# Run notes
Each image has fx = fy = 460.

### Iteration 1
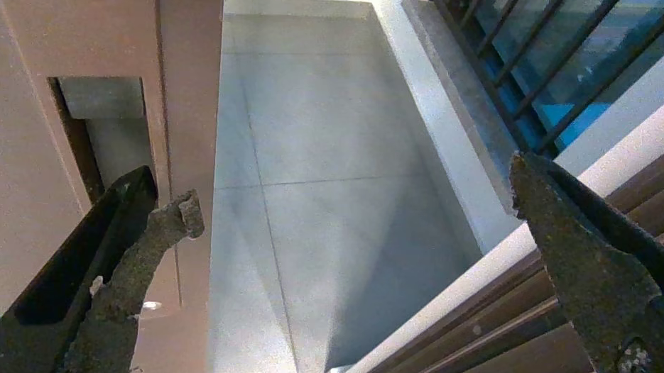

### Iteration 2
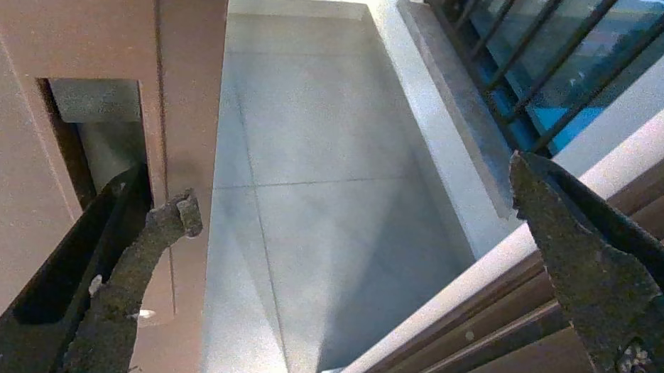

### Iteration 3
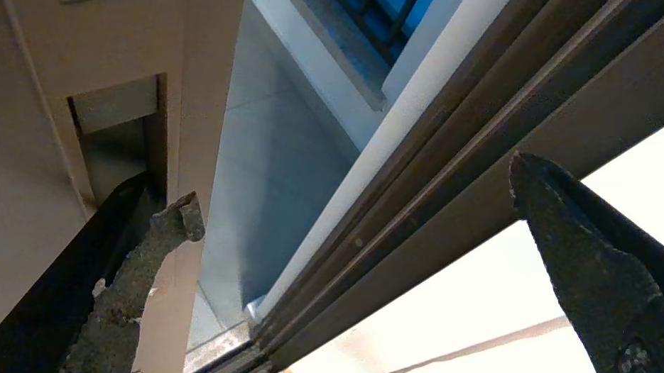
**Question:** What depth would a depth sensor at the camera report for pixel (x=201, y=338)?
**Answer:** 1.08m

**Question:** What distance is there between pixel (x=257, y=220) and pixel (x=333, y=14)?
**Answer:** 0.60m

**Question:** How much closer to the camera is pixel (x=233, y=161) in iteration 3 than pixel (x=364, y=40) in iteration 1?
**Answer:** 0.43m

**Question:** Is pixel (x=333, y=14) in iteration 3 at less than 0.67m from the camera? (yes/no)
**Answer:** no

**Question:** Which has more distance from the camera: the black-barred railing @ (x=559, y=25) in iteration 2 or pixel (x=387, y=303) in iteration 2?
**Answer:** pixel (x=387, y=303) in iteration 2

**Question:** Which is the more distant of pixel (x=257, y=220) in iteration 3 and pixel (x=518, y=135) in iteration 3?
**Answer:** pixel (x=257, y=220) in iteration 3

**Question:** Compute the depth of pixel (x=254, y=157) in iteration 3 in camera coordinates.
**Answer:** 1.34m

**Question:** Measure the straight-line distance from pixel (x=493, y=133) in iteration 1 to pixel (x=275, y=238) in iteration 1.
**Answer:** 0.66m

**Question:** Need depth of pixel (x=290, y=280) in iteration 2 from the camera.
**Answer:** 1.24m

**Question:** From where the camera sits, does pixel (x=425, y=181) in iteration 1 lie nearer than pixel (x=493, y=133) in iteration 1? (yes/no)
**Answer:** no

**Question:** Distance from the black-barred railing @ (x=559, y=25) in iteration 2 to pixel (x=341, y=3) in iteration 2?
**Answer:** 0.92m

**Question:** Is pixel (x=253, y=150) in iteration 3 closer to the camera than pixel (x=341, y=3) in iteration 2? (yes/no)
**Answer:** yes

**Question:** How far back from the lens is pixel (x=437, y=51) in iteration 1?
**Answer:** 1.38m

